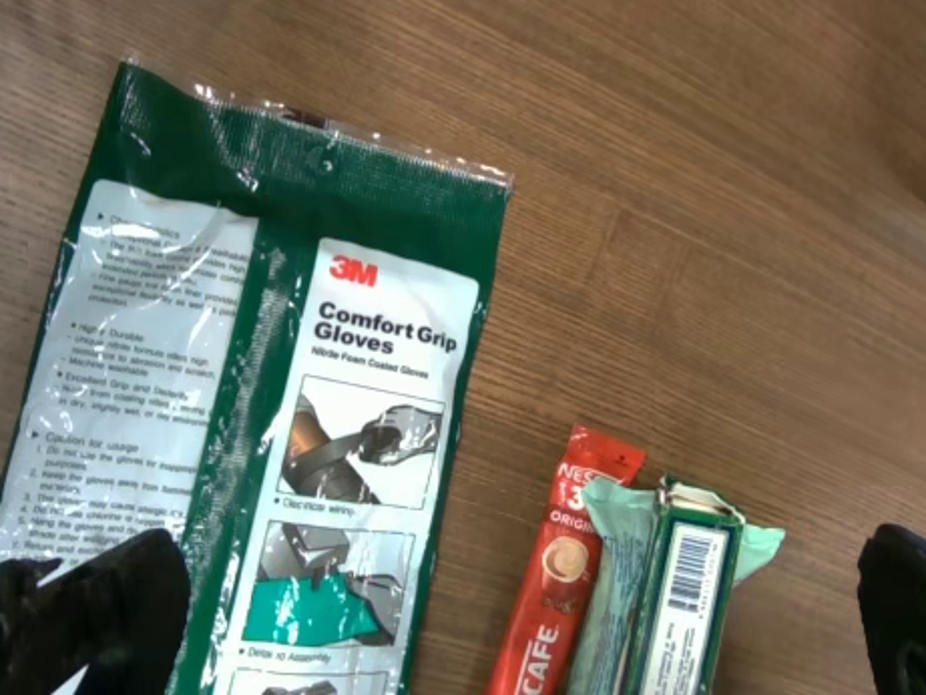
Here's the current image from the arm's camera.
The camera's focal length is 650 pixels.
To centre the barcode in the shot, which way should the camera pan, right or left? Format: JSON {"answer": "right"}
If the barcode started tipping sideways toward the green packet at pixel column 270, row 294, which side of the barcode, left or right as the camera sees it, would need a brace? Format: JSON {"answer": "left"}
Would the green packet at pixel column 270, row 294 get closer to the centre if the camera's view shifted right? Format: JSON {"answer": "no"}
